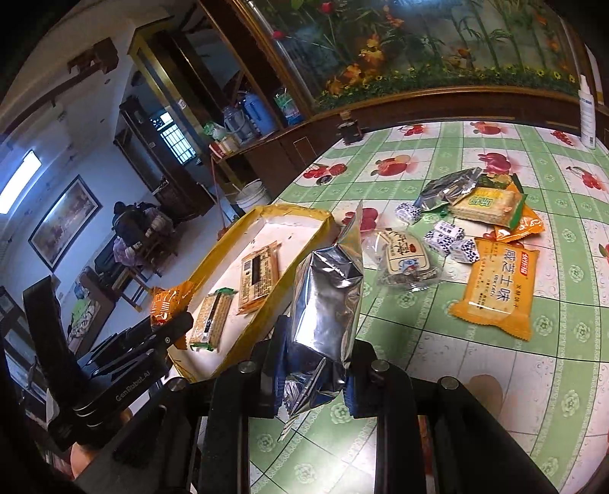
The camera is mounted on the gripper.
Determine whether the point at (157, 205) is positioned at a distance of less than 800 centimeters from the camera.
Yes
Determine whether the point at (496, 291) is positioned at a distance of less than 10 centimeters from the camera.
No
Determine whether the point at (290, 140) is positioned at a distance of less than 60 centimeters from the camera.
No
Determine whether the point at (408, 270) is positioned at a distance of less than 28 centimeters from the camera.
Yes
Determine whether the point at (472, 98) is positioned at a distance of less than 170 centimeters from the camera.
Yes
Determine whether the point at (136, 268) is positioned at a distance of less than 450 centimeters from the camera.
Yes
